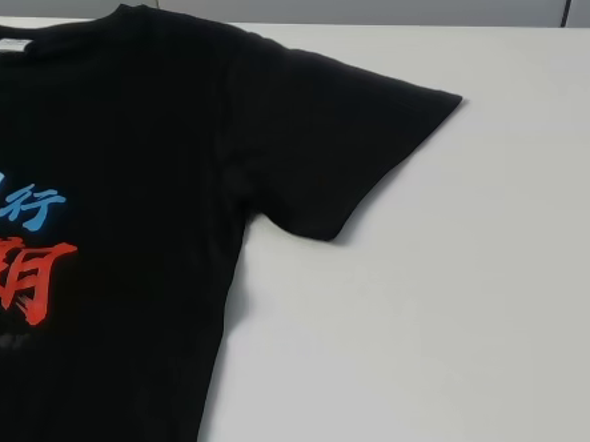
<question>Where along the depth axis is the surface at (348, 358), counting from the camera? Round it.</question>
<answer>17 inches</answer>
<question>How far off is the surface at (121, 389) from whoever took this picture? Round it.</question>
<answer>17 inches</answer>
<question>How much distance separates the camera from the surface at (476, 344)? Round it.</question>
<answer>18 inches</answer>
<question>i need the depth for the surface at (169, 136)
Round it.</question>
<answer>22 inches</answer>
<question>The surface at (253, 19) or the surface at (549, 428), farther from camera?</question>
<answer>the surface at (253, 19)</answer>
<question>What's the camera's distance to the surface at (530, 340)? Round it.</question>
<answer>18 inches</answer>
